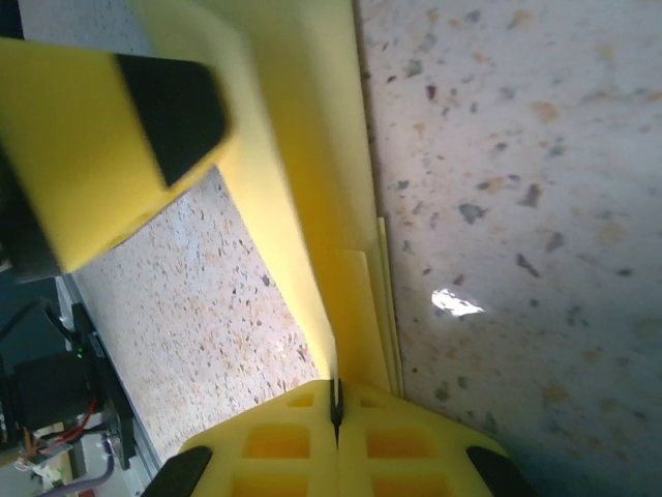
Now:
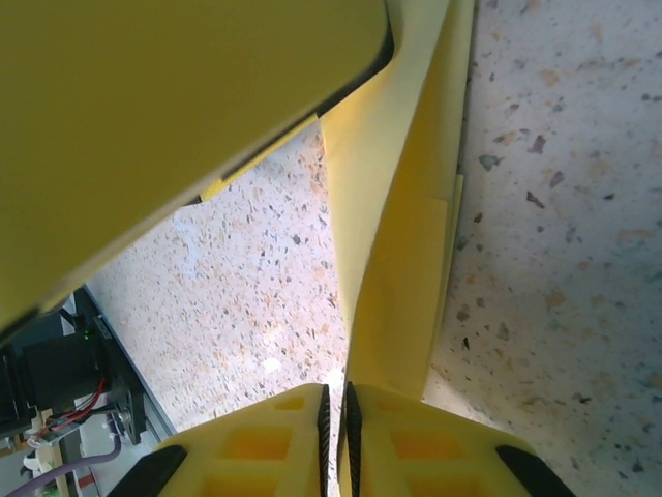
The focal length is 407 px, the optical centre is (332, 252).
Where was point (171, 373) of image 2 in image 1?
[155, 402]
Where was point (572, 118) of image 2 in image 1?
[574, 166]
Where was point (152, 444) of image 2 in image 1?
[141, 470]
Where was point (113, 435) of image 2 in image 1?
[106, 455]
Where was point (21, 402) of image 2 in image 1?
[9, 422]
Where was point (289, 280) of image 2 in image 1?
[259, 323]
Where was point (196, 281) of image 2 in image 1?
[174, 311]
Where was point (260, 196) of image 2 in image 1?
[230, 228]
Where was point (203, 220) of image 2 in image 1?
[179, 248]
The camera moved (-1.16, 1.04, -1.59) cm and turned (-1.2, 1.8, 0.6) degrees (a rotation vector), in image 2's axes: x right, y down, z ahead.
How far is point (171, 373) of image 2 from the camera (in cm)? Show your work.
Match in image 1: (155, 402)
Lens distortion: small
Corrected for the turn = (155, 402) rotated by (1.2, -1.8, -0.6) degrees = (143, 396)
Shift in x = 143 − 171 = -28 px
Pixels from centre = 143 − 332 = -189 px
Depth = (focal length × move right − pixels from centre × move ahead) / shift = (407 × (-1.16) − (-189) × (-1.59)) / (-28) = (-472.12 − 300.51) / (-28) = -772.63 / (-28) = 27.6 cm
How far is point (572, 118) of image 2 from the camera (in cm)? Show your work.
Match in image 1: (574, 166)
Lens distortion: small
Corrected for the turn = (574, 166) rotated by (1.2, -1.8, -0.6) degrees = (557, 156)
Shift in y = 156 − 118 = 38 px
Pixels from centre = 156 − 252 = -96 px
Depth = (focal length × move down − pixels from centre × move ahead) / shift = (407 × 1.04 − (-96) × (-1.59)) / 38 = (423.28 − 152.64) / 38 = 270.64 / 38 = 7.1 cm
